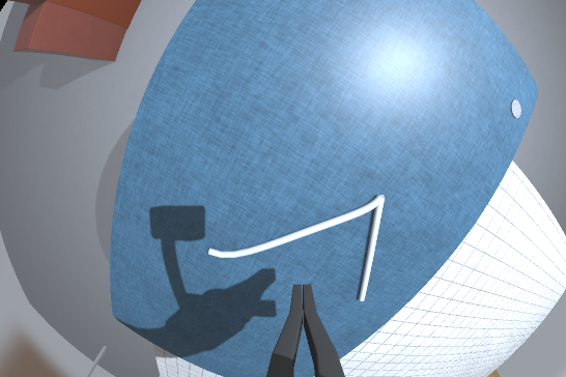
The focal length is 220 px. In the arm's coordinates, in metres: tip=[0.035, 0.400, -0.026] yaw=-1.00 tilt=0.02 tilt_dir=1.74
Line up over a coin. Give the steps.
Coin: pixel (515, 109)
Spot straight below the gripper: (301, 248)
Error right in the image ≈ 0.243 m
Error up in the image ≈ 0.165 m
Image right, in the arm's axes = (cos(yaw), sin(yaw)) = (cos(-1.00), sin(-1.00)) = (0.540, -0.841)
Image up, in the arm's axes = (-sin(yaw), cos(yaw)) = (0.841, 0.540)
Move = error right × image right + error up × image up = 0.243 × (0.540, -0.841) + 0.165 × (0.841, 0.540) = (0.270, -0.115) m
Target = tip + move = (0.035, 0.400) + (0.270, -0.115) = (0.305, 0.285) m
Distance to move = √(0.270² + (-0.115)²) = 0.293 m
Lined up already (within 0.02 m)? 0.293 ≥ 0.02, so no
